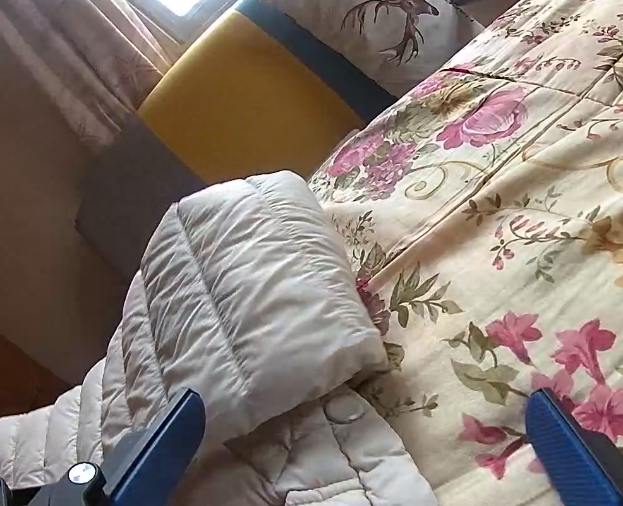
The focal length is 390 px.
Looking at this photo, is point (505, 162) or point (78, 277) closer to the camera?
point (505, 162)

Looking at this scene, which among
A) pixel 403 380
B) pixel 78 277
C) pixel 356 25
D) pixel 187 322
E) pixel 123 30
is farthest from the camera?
pixel 78 277

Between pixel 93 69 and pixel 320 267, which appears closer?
pixel 320 267

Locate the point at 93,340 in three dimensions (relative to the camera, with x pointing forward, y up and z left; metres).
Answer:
(1.412, -0.338, 0.916)

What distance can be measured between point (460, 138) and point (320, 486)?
0.22 meters

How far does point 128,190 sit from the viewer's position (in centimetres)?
99.0

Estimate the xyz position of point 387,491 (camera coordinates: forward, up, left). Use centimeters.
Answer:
(10.1, -7.2, -2.1)

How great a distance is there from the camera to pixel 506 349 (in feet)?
0.40

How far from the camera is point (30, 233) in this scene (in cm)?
120.0

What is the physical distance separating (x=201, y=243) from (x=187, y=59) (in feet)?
3.04

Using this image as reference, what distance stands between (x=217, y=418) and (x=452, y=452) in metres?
0.09

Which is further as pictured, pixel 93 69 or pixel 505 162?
pixel 93 69

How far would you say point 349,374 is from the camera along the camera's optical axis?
14.1cm

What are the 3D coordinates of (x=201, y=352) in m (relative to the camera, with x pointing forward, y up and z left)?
(0.157, -0.041, 0.047)

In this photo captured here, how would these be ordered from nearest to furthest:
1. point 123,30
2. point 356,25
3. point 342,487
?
point 342,487 < point 356,25 < point 123,30

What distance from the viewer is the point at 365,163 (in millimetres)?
318

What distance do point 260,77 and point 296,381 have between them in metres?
0.93

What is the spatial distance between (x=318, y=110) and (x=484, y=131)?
768 millimetres

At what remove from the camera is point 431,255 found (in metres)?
0.19

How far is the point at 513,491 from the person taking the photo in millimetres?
86

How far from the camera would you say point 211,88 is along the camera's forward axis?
0.92 metres

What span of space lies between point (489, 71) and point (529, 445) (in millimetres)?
281

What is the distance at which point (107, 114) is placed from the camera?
1061 mm
